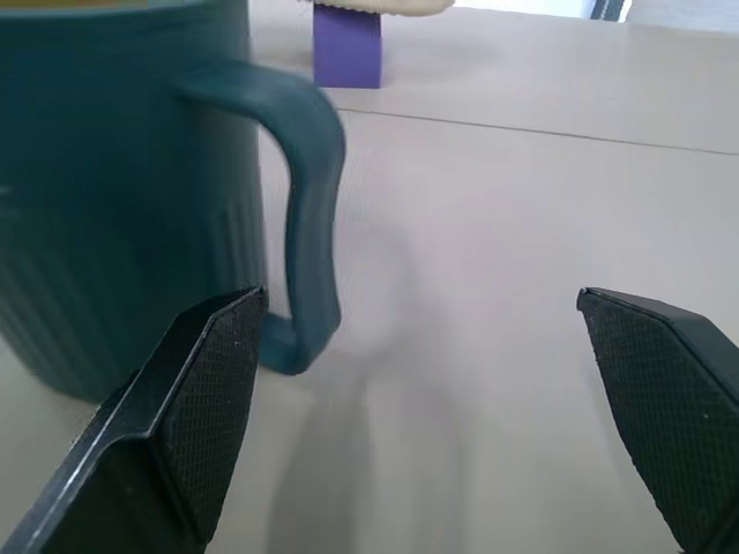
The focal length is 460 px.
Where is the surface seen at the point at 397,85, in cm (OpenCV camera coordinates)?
(2.4, -13.5, 32.2)

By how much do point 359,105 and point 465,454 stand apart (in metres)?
0.236

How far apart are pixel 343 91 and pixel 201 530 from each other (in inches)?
11.38

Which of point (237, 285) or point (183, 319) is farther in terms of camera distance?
point (237, 285)

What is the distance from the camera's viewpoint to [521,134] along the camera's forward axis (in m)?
0.283

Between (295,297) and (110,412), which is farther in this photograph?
(295,297)

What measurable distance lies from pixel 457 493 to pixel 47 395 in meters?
0.114

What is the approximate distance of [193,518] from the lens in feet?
0.209

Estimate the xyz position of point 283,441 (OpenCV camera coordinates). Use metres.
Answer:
(-0.021, 0.042, 0.117)

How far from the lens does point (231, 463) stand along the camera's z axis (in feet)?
0.250

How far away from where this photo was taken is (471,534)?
0.102 m

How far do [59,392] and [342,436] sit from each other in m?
0.079

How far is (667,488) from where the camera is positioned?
71 mm

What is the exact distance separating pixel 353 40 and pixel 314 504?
0.275 metres

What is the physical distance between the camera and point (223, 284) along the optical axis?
0.110 meters

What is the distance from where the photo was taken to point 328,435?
4.70 inches

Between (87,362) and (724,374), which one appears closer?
(724,374)

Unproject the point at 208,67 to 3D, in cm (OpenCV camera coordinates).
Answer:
(-2.8, -3.8, 8.2)

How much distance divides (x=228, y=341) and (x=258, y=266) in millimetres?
48

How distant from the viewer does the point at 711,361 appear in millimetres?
65

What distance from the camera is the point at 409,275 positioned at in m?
0.166
